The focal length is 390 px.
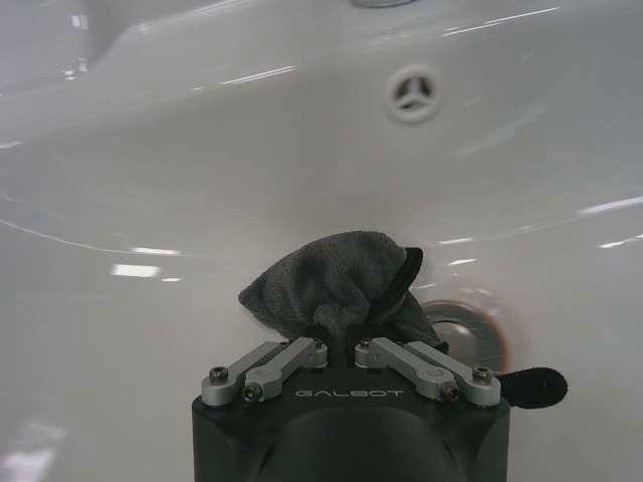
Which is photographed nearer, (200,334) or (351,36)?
(351,36)

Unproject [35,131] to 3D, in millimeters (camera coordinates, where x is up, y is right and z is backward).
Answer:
(68, -168, -230)

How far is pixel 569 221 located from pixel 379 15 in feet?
0.522

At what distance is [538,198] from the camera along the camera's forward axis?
0.228 meters

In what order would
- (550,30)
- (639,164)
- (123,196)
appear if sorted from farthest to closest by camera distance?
(123,196) → (639,164) → (550,30)

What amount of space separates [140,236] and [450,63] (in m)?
0.215

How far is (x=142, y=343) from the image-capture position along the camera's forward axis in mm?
262

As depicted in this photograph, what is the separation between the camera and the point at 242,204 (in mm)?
248

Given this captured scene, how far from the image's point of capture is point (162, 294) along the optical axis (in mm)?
267

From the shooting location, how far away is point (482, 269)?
239mm

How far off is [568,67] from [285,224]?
17.4 cm

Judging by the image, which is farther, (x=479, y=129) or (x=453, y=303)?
(x=453, y=303)

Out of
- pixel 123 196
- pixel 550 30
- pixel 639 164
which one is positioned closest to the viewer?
pixel 550 30

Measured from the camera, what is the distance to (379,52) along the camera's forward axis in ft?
0.641

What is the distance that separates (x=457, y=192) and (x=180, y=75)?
17.5cm

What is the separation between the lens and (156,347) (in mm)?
261

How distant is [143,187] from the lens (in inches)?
9.60

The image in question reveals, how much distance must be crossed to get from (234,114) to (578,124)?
184 millimetres

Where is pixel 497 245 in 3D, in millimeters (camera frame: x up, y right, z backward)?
(-1, 110, -238)

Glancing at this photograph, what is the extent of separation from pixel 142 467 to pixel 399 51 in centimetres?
28.2

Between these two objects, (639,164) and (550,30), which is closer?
(550,30)

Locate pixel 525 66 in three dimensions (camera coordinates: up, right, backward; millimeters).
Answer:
(89, 104, -193)

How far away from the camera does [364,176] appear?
0.769ft
